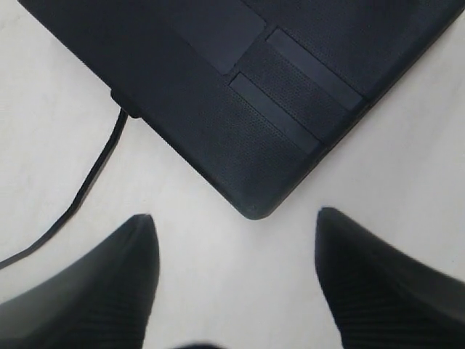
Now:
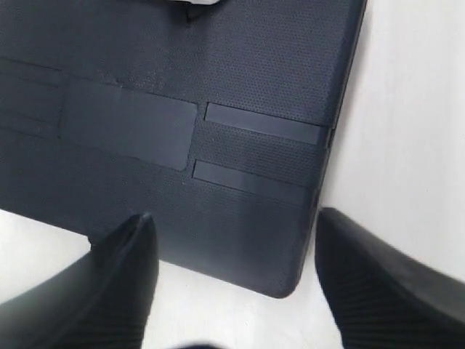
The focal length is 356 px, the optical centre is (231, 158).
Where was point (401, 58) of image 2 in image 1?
out of view
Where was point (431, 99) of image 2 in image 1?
out of view
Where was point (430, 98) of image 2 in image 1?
out of view
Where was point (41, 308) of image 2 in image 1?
on the gripper
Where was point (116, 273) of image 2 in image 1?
on the gripper
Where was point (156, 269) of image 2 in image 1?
on the gripper
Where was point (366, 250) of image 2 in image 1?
on the gripper
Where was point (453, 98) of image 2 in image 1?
out of view
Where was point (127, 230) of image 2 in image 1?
on the gripper
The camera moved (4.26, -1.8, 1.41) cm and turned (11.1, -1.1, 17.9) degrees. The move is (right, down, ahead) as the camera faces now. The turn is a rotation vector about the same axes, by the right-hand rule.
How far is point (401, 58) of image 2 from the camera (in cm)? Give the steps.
Same point in image 1: out of view, so can't triangulate
Depth ≈ 26.1 cm
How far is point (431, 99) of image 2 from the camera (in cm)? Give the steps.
Same point in image 1: out of view, so can't triangulate
Depth ≈ 25.5 cm
